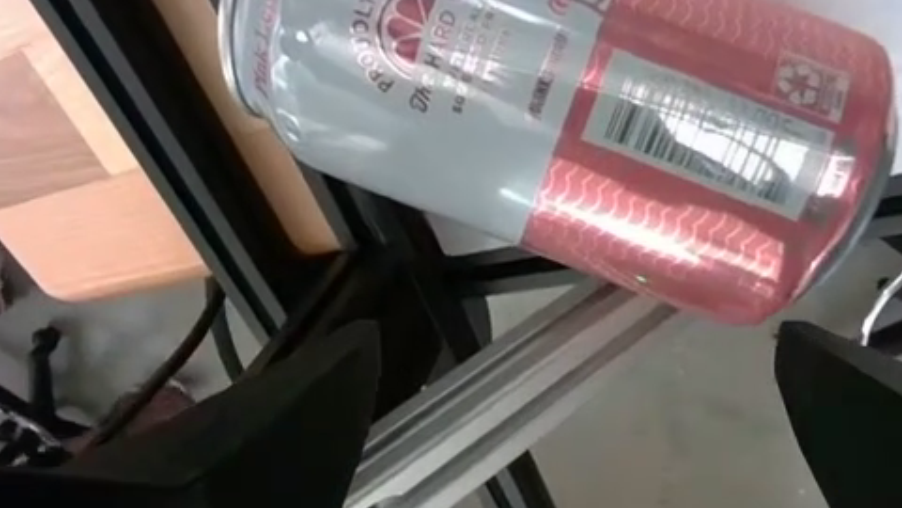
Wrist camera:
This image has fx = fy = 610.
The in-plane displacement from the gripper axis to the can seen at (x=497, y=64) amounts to 0.014 meters to the left and 0.048 meters up.
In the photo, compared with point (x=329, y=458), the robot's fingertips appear higher.
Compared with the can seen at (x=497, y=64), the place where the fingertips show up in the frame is lower.
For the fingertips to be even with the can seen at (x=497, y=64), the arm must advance 0.014 meters.
